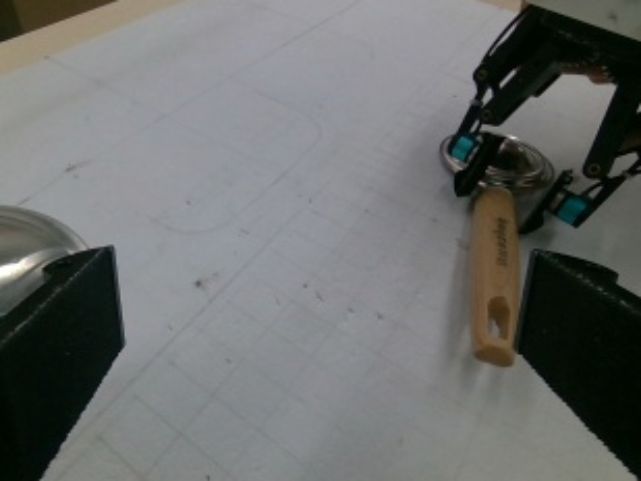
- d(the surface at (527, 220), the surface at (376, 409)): 0.15 m
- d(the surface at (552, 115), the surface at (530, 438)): 0.28 m
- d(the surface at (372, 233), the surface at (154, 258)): 0.12 m
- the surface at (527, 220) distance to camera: 0.28 m
